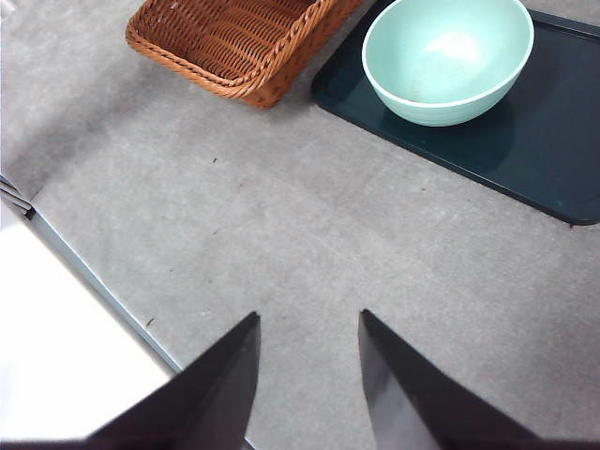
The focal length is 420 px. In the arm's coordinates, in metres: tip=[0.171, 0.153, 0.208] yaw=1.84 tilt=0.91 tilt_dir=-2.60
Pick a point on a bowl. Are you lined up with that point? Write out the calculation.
Bowl: pixel (449, 57)
Spot straight below the gripper: (397, 396)
Error right in the image ≈ 0.073 m
Error up in the image ≈ 0.267 m
Image right, in the arm's axes = (cos(yaw), sin(yaw)) = (cos(1.84), sin(1.84)) = (-0.266, 0.964)
Image up, in the arm's axes = (-sin(yaw), cos(yaw)) = (-0.964, -0.266)
Move = error right × image right + error up × image up = 0.073 × (-0.266, 0.964) + 0.267 × (-0.964, -0.266) = (-0.277, -0.001) m
New position = tip + move = (0.171, 0.153) + (-0.277, -0.001) = (-0.106, 0.152) m
Length of the move = √((-0.277)² + (-0.001)²) = 0.277 m
Lined up (within 0.02 m)? 0.277 ≥ 0.02, so no
